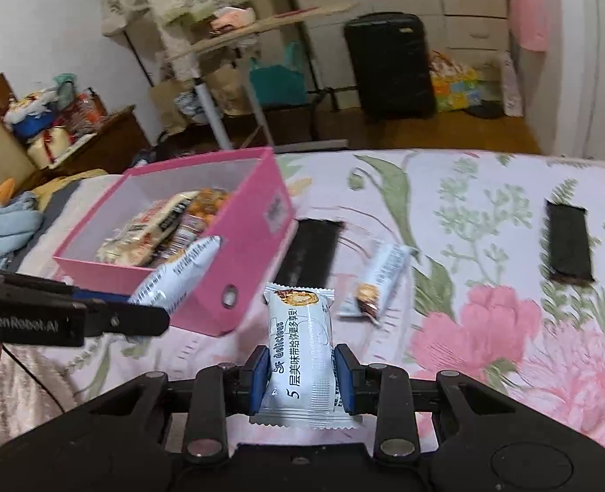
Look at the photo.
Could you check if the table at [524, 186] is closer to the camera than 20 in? yep
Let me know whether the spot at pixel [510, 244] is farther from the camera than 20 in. nope
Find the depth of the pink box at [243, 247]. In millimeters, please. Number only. 344
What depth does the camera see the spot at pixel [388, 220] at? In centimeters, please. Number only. 38.5
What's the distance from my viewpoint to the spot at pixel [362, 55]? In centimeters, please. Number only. 129.3
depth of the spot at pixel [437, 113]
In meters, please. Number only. 1.478
